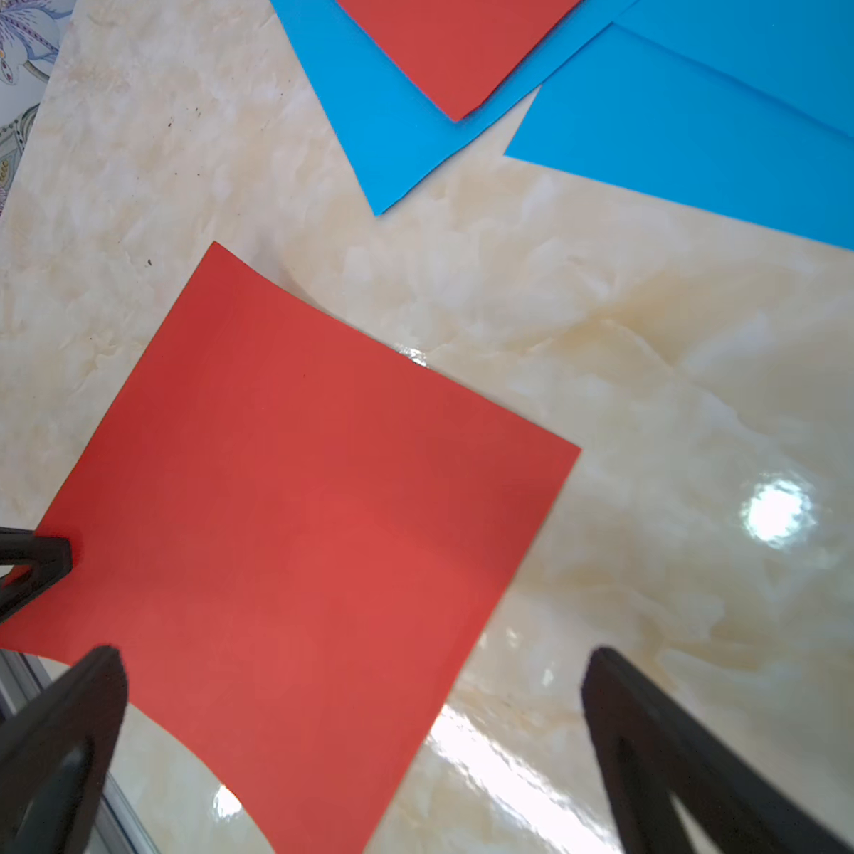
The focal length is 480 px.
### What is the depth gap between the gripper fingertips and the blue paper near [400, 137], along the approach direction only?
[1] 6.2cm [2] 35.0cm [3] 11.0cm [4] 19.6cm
4

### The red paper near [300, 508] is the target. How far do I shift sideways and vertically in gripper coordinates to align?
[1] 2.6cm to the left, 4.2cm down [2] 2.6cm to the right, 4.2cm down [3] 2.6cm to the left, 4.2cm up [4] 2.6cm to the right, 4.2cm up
1

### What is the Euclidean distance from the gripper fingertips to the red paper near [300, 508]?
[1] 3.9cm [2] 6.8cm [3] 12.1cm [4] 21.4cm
3

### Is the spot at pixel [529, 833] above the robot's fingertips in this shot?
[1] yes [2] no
2

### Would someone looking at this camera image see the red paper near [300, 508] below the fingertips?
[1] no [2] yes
1

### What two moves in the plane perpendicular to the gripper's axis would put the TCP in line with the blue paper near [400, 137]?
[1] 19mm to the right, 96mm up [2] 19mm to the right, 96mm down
1

